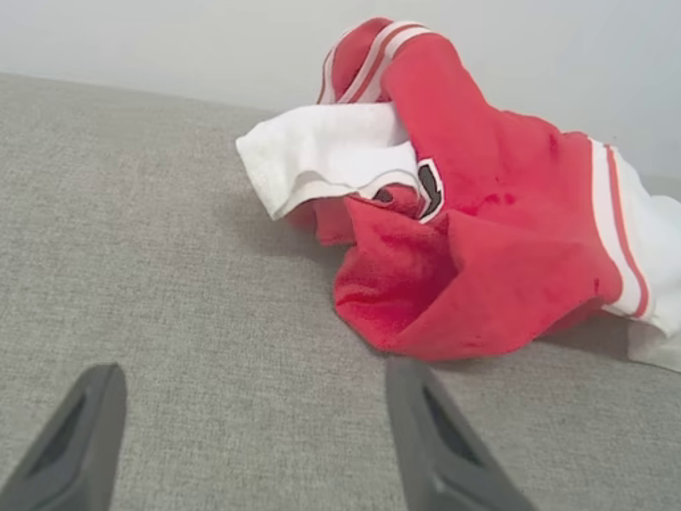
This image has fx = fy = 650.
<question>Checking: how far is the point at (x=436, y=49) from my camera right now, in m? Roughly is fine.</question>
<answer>0.31 m.</answer>
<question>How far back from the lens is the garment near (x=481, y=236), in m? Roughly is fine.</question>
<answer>0.23 m.</answer>
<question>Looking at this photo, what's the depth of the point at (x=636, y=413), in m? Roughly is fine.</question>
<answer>0.26 m.</answer>
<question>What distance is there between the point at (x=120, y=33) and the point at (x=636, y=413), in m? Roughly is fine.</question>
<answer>0.52 m.</answer>
